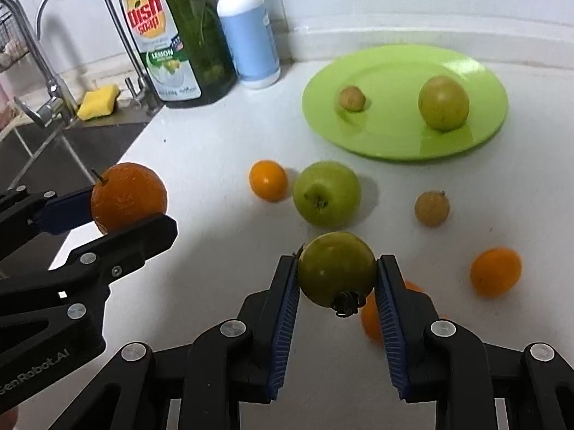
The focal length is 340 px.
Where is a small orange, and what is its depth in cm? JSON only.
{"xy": [268, 180], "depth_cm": 27.4}
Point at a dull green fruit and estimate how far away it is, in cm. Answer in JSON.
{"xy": [338, 269], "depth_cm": 11.0}
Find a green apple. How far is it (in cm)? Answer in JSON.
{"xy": [327, 193], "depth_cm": 23.5}
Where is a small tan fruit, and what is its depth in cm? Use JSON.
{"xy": [432, 207], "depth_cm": 23.6}
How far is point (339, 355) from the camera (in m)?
0.189
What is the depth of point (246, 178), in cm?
31.5
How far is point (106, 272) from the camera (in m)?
0.103
